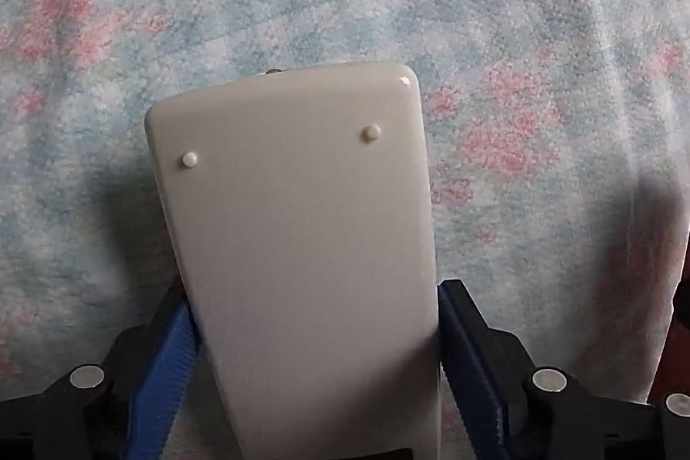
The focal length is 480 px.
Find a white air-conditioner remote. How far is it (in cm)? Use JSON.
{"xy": [292, 180], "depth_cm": 8.9}
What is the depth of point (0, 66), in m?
0.121
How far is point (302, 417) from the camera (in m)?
0.102
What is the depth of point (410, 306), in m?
0.097
